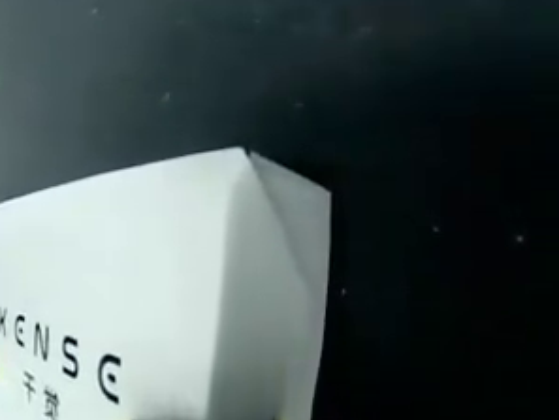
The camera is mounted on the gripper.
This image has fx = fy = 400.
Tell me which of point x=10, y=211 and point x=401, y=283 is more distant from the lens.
point x=10, y=211
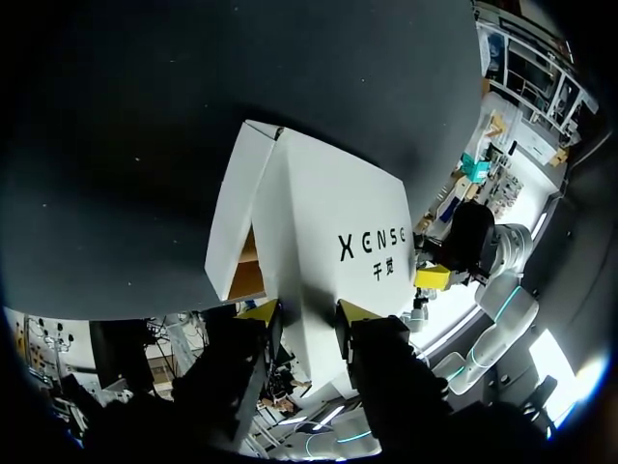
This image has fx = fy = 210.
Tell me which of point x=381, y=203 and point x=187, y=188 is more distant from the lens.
point x=381, y=203
